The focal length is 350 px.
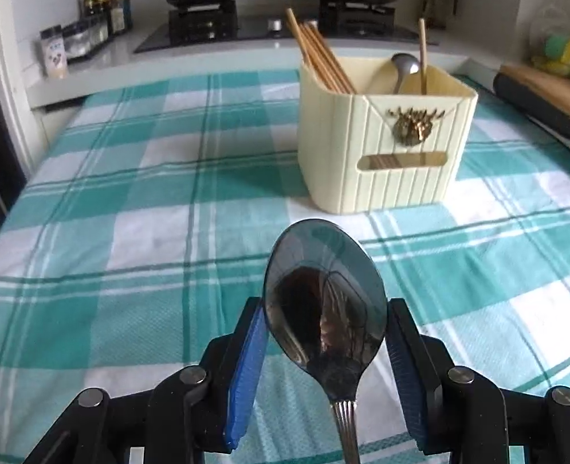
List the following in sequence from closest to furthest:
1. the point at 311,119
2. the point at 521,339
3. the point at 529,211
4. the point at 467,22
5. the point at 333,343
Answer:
the point at 333,343
the point at 521,339
the point at 311,119
the point at 529,211
the point at 467,22

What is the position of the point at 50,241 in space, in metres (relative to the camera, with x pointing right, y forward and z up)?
(-0.253, 0.320, -0.012)

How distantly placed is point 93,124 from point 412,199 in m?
0.522

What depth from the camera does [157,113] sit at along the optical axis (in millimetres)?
547

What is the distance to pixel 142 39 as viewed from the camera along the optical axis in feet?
2.623

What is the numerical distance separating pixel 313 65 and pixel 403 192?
0.548 ft

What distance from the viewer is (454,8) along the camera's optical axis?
3.166 feet

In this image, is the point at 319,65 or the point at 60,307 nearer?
the point at 60,307

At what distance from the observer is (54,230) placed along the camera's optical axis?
0.333 m

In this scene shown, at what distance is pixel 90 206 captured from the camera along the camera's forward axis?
1.191ft

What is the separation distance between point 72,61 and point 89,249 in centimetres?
64.3

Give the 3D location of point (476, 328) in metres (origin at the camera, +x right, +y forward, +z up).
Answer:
(0.150, 0.244, -0.079)

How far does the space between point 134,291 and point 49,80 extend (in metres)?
0.646

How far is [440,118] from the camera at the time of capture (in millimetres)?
289

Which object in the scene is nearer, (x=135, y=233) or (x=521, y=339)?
(x=521, y=339)

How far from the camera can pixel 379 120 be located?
284mm

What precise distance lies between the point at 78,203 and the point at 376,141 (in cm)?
33.6

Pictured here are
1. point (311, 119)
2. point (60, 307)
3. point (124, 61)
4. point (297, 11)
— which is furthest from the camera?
point (297, 11)

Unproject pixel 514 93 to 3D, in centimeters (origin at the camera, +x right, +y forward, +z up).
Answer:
(46.0, 56.7, 28.1)

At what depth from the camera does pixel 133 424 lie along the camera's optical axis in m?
0.069

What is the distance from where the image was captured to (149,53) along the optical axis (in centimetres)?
67.2

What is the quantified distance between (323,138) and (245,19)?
2.850 feet

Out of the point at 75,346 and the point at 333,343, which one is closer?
the point at 333,343
